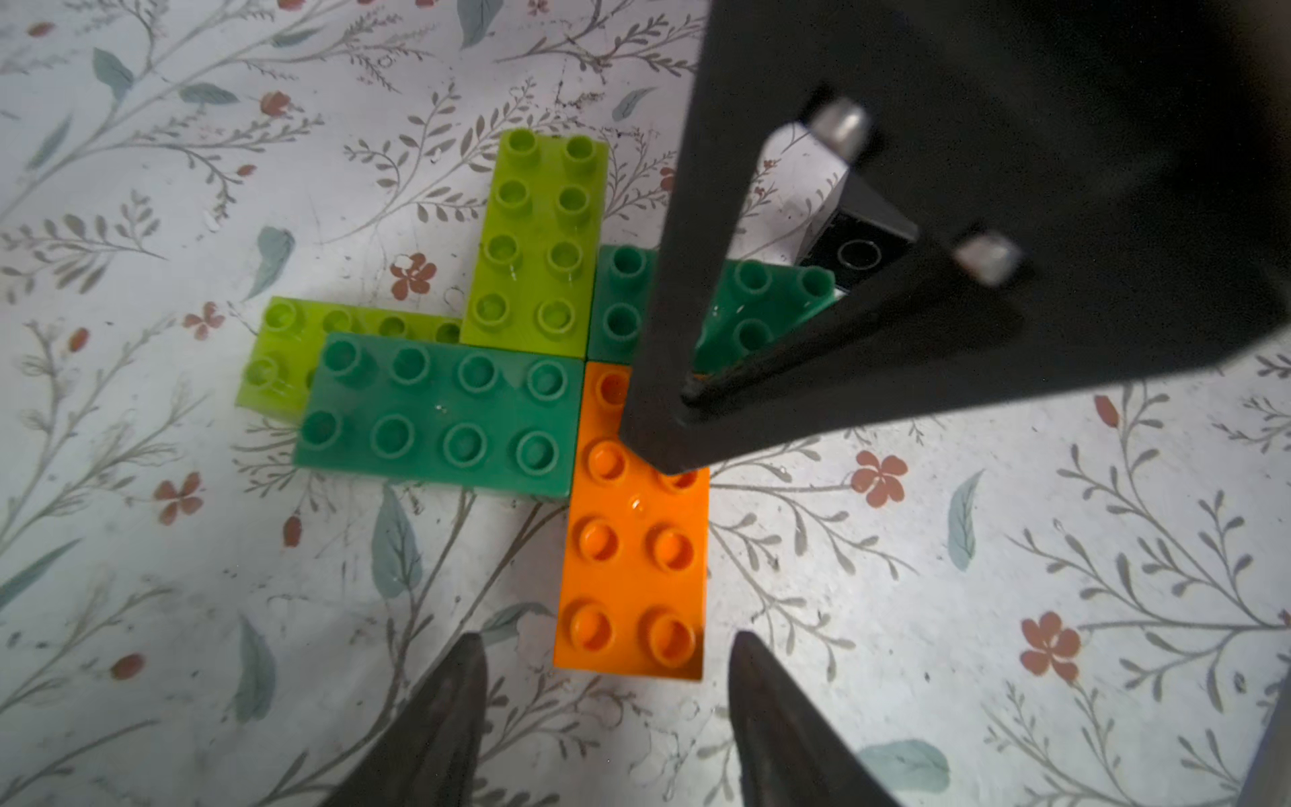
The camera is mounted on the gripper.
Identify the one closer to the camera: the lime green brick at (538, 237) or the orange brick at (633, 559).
The orange brick.
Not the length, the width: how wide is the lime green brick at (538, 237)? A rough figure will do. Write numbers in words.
Three centimetres.
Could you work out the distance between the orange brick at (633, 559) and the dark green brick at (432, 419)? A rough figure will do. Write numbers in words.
Five centimetres.
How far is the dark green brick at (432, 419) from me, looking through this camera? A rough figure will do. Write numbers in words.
Eleven centimetres.
